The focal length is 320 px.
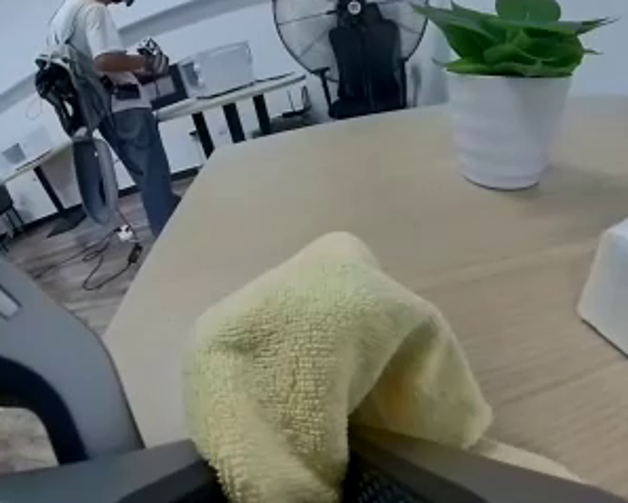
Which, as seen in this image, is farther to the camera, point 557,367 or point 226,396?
point 557,367

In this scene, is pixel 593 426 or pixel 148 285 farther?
pixel 148 285

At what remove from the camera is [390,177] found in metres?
0.316

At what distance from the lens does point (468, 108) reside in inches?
9.16

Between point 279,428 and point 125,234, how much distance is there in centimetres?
253.9

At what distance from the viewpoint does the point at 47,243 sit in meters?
2.628

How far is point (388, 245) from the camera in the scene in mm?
224

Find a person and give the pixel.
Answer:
(97, 81)

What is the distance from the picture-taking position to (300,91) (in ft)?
8.073

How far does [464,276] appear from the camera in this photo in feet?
0.598

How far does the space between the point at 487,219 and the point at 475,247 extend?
39 millimetres

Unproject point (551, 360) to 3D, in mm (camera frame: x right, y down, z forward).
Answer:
(113, 51, 124)

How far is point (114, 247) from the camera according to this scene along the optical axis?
84.68 inches

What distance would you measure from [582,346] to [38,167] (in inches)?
149.13

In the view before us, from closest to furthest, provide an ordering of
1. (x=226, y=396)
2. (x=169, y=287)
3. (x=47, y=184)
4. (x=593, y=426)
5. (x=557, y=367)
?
(x=226, y=396)
(x=593, y=426)
(x=557, y=367)
(x=169, y=287)
(x=47, y=184)

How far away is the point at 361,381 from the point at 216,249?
213mm

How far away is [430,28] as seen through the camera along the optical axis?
5.312 feet

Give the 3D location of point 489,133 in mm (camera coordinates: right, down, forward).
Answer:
(141, -96, 230)

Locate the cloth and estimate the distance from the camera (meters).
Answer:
(315, 354), 0.078 meters
